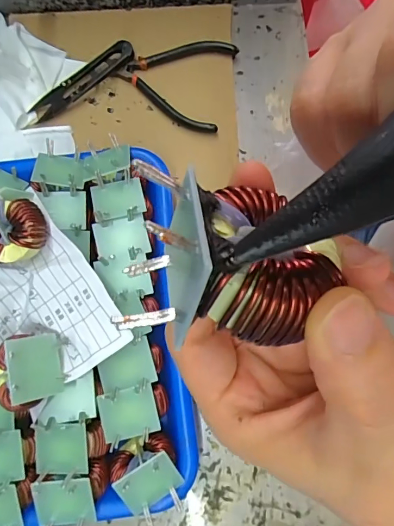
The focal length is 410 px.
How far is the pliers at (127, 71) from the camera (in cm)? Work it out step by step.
Edge pixels: (29, 120), (218, 128)
Actual size across the line of sight ~ 16.4 cm
Size in the image = sqrt((218 - 29)**2 + (128 - 120)**2) = 189 px
Depth = focal length * actual size / size in the image = 410 * 16.4 / 189 = 35.6 cm
